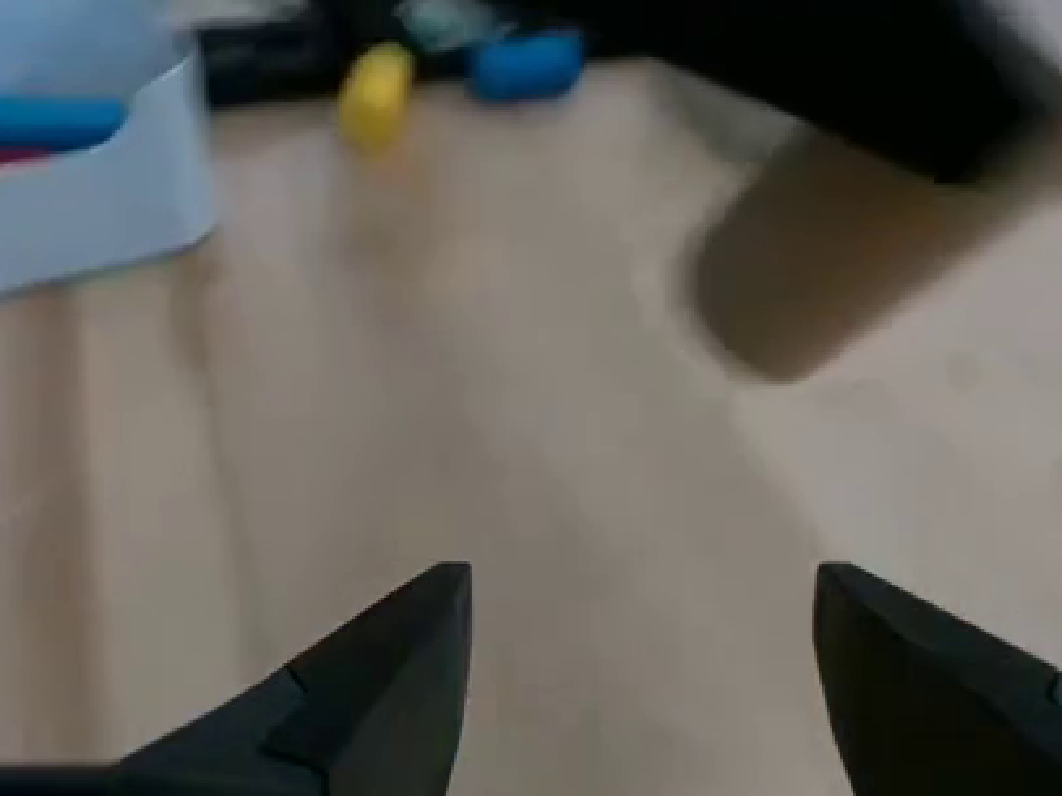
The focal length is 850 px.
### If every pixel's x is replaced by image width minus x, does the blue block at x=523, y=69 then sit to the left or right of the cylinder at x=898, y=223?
Right.

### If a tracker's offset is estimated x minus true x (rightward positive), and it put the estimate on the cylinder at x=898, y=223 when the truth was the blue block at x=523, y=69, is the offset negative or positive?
Positive.

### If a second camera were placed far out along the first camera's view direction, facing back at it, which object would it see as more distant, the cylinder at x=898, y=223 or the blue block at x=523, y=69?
The cylinder.

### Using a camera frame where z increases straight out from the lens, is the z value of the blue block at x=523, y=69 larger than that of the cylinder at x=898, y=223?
Yes.

